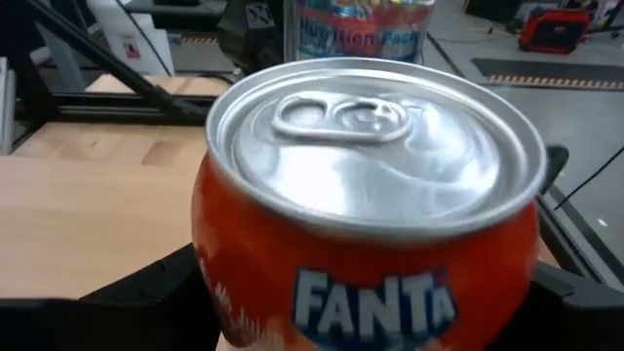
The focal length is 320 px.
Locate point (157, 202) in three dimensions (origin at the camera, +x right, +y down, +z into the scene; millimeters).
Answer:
(-100, 17, 206)

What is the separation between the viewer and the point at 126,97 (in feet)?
1.744

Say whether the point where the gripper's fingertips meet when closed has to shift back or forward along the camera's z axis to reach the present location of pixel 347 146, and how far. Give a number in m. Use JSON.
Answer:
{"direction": "back", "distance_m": 0.050}

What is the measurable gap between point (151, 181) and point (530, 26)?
3657mm

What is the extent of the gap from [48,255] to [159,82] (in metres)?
0.526

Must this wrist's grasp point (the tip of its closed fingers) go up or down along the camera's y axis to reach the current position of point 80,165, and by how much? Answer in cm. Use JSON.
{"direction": "up", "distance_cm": 2.7}

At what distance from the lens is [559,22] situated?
2780mm

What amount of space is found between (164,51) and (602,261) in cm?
269.8

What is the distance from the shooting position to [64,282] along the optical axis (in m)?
0.162

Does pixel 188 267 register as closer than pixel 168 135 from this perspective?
Yes

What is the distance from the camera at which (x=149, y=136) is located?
498 mm

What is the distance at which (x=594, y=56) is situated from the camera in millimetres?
2925

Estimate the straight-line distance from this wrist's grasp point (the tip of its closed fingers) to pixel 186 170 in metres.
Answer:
0.160

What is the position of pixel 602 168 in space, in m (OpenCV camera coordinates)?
(1.593, -0.046, 1.704)

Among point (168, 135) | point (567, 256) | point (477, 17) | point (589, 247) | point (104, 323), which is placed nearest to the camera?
point (104, 323)

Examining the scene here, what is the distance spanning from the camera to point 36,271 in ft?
0.544

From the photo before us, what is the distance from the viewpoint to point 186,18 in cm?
80.4

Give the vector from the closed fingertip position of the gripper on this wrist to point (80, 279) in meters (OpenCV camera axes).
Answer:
(-0.131, 0.035, 0.055)

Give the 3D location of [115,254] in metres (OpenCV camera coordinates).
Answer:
(-0.109, 0.044, 0.176)

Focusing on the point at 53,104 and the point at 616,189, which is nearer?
the point at 53,104

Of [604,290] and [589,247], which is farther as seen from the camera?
[589,247]

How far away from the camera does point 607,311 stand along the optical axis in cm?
4.9

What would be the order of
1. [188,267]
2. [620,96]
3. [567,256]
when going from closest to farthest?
[188,267] → [567,256] → [620,96]

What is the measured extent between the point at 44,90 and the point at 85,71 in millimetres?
1917

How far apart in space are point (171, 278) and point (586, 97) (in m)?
3.186

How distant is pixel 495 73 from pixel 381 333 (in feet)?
10.027

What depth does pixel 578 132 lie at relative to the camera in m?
2.014
